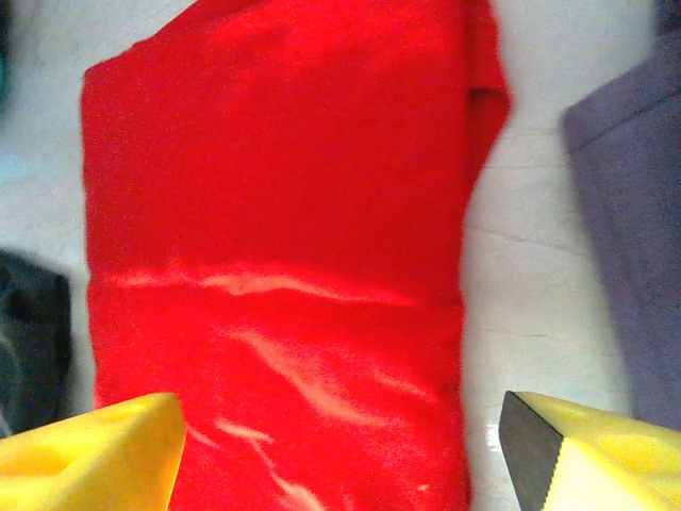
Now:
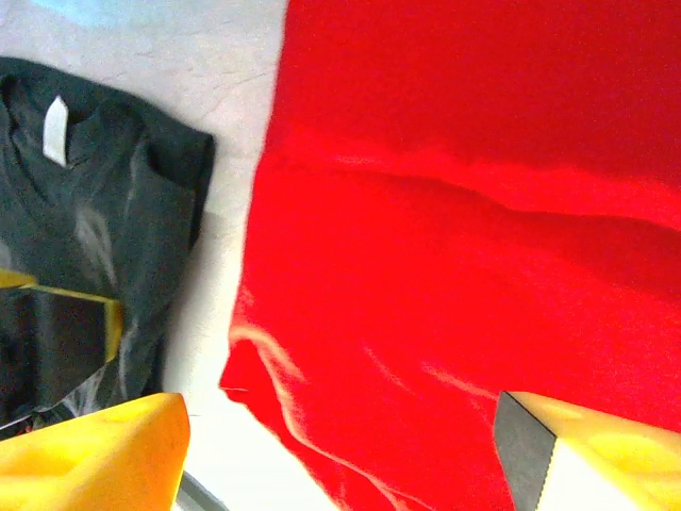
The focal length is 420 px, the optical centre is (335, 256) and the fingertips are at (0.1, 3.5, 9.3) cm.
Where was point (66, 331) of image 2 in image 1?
out of view
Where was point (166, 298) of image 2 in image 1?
[44, 416]
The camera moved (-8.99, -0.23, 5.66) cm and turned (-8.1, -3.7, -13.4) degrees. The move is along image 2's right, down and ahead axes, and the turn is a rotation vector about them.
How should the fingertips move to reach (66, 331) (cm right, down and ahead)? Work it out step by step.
Match in image 1: out of view, so can't triangulate
Depth by eye ≈ 20.8 cm
Right of the camera ≈ -13.5 cm
Down from the camera ≈ 3.7 cm
From the fingertips = (right, down, depth) - fingertips = (-13.5, 3.7, 20.8) - (0.1, 3.5, 9.3) = (-13.6, 0.2, 11.5) cm
Between the fingers? no
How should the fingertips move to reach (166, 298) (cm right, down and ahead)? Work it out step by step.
Match in image 1: (44, 416)
Lens distortion: small
With the camera's turn undone = (44, 416) rotated by (8.1, 3.7, 13.4) degrees = (70, 284)
Disparity in x = 70 - 166 = -96 px
Pixels from centre = 70 - 335 = -265 px
Depth = (focal length × move right - pixels from centre × move ahead) / disparity = (420 × (-8.99) - (-265) × 5.66) / (-96) = (-3775.8 - (-1499.9)) / (-96) = -2275.9 / (-96) = 23.7 cm
Right of the camera = (x - centre x) × depth / focal length = (166 - 335) × 23.7 / 420 = -9.5 cm
Down from the camera = (y - centre y) × depth / focal length = (298 - 256) × 23.7 / 420 = 2.4 cm
From the fingertips = (right, down, depth) - fingertips = (-9.5, 2.4, 23.7) - (0.1, 3.5, 9.3) = (-9.6, -1.1, 14.4) cm
Between the fingers? no
